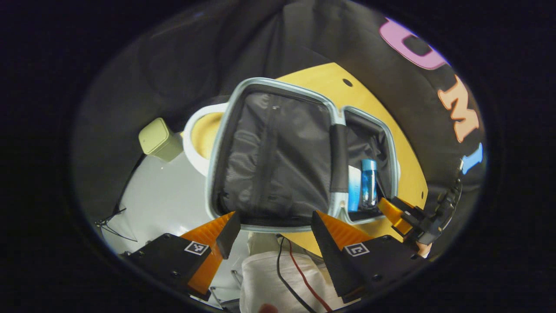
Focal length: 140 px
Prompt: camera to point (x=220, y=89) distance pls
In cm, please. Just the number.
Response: 66

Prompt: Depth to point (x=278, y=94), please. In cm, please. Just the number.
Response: 26

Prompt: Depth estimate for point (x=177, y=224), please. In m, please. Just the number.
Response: 0.64

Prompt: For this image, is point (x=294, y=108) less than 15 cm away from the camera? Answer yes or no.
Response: No.

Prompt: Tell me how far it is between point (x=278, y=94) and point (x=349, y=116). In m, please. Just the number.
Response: 0.18

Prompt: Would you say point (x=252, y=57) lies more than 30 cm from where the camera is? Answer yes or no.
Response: Yes.

